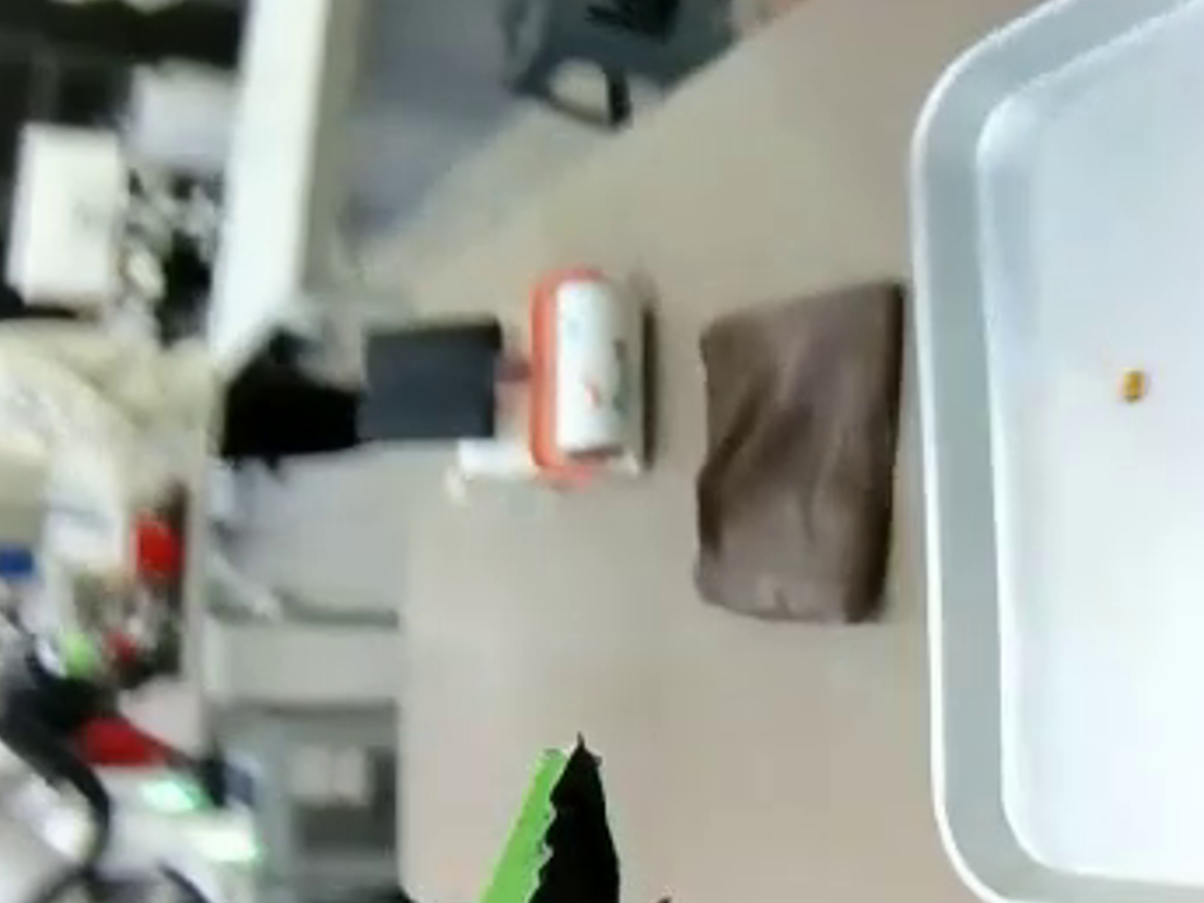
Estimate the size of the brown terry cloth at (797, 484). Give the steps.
Actual size ≈ 15.8 cm
Opposite edges: (794, 617), (802, 299)
Size in the image = √((802 - 794)² + (617 - 299)²) = 318 px
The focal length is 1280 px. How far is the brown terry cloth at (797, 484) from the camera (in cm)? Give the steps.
Distance = focal length · actual size / size in the image = 1280 · 15.8 / 318 = 63.6 cm
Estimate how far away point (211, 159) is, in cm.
472.1
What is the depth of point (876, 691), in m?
0.568
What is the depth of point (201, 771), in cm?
254.0
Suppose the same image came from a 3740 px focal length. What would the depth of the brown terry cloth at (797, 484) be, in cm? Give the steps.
Distance = focal length · actual size / size in the image = 3740 · 15.8 / 318 = 185.8 cm
